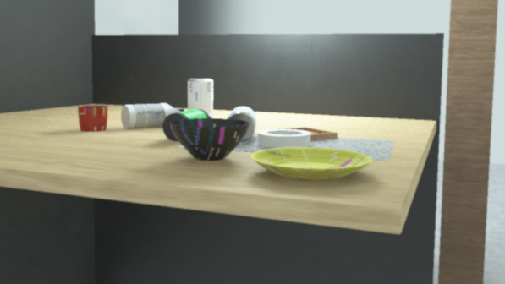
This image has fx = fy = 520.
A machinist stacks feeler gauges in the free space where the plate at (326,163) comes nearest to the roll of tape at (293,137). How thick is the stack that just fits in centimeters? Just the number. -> 13.9
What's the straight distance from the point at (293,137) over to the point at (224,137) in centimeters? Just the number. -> 21.5
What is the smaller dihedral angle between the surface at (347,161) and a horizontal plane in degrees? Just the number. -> 30
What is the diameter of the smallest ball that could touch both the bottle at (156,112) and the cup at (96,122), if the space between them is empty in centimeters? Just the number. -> 3.7
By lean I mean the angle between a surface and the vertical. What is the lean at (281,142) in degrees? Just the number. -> 0
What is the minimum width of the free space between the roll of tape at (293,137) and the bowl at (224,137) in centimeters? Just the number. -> 10.1
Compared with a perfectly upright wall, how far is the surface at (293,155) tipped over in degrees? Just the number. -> 59
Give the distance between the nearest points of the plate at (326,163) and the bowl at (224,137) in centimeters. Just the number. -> 5.0
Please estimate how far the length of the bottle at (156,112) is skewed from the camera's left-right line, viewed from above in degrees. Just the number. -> 34
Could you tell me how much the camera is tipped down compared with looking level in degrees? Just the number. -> 9
